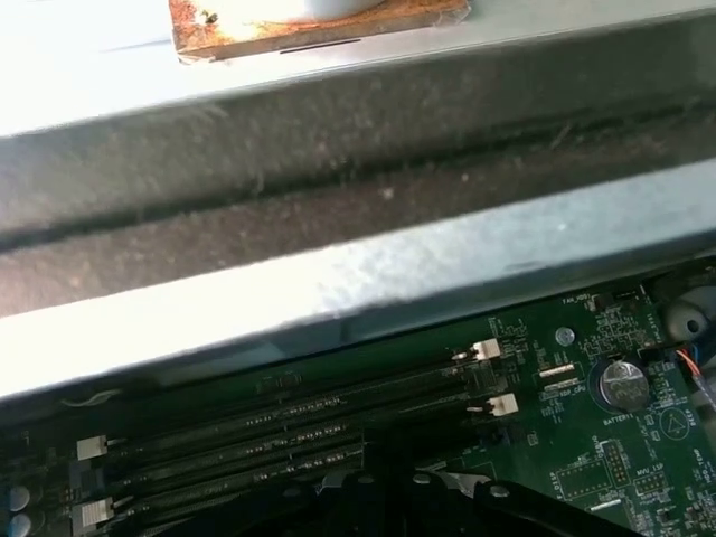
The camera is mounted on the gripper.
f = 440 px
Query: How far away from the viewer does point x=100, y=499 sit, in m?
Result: About 0.144m.
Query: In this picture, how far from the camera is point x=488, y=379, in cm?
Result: Roughly 17.6cm from the viewpoint.
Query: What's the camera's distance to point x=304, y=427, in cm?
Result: The camera is 16.8cm from point x=304, y=427.
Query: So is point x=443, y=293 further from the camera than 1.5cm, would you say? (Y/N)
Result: Y
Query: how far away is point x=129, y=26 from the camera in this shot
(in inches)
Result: 9.3in or so.
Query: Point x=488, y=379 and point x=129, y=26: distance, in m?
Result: Around 0.256m.
